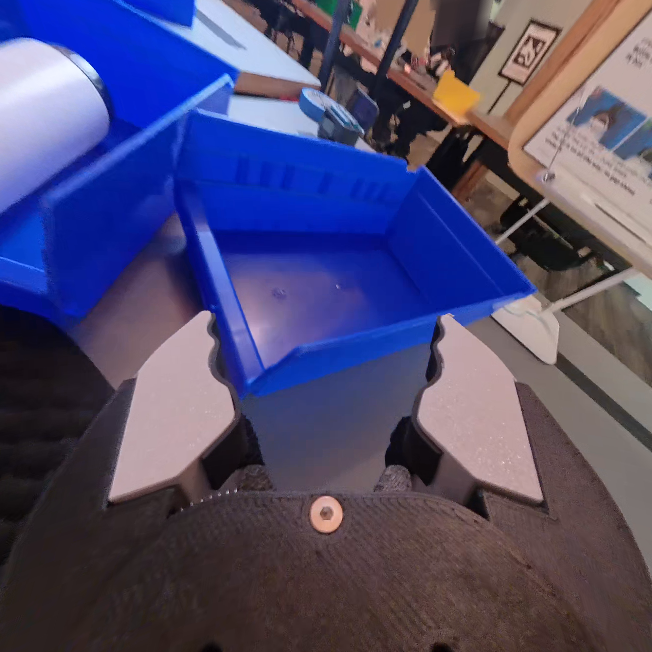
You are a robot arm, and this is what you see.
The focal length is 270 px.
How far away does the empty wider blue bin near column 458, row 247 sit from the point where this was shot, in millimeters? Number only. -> 329
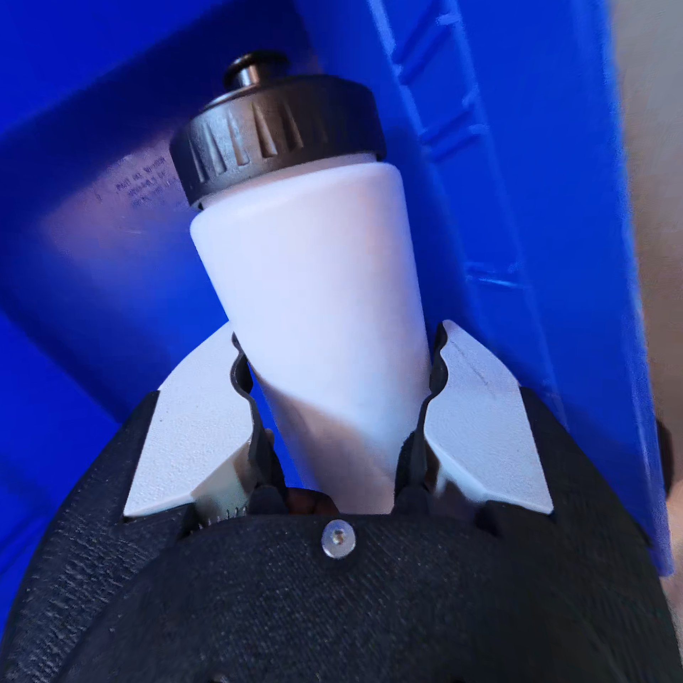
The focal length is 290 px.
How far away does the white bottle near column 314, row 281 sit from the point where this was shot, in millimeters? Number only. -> 77
